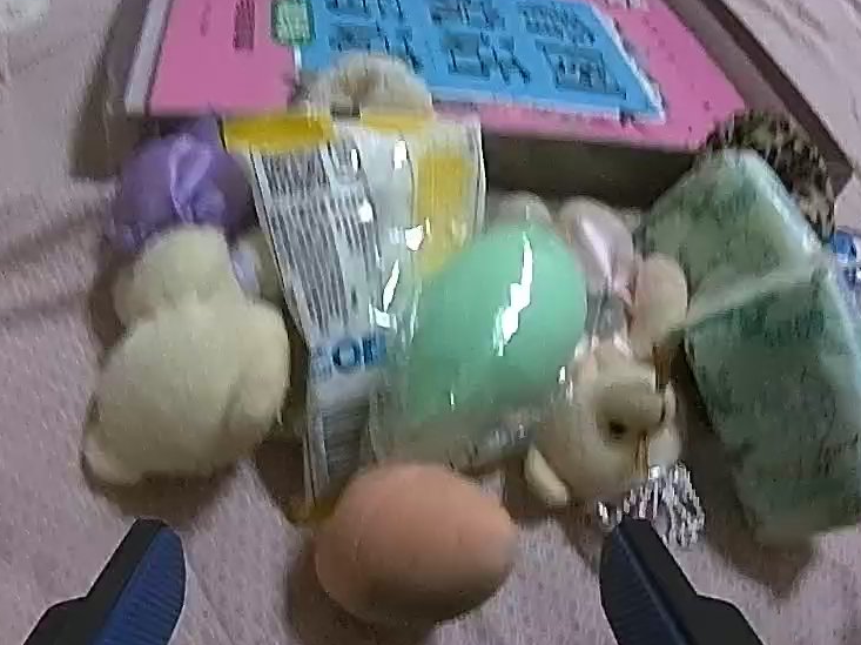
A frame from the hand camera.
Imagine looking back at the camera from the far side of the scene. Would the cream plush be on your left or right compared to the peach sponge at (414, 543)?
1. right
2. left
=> 1
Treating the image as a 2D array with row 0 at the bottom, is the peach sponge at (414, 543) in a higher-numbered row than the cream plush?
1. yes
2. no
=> 2
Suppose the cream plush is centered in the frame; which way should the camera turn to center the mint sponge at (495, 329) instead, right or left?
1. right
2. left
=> 1
